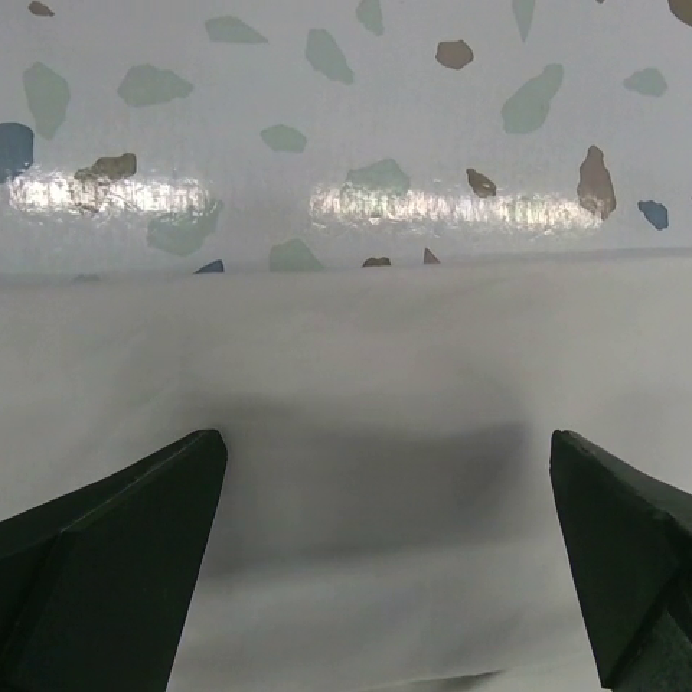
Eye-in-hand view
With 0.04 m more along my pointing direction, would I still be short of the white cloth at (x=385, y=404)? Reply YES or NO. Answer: NO
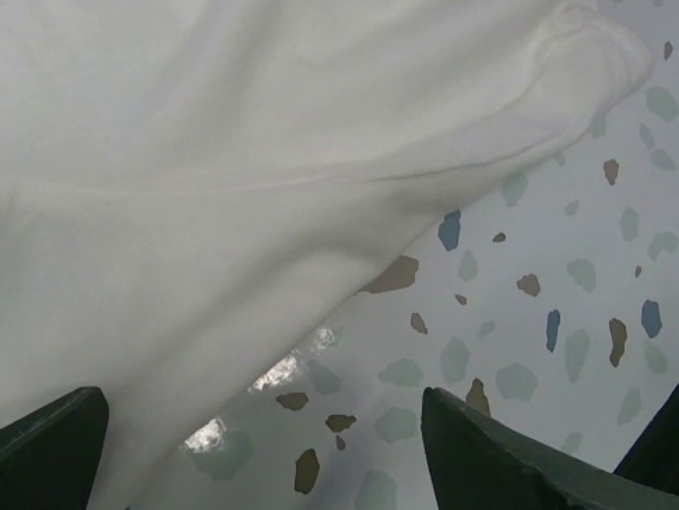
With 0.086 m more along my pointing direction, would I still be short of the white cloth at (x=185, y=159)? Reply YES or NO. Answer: NO
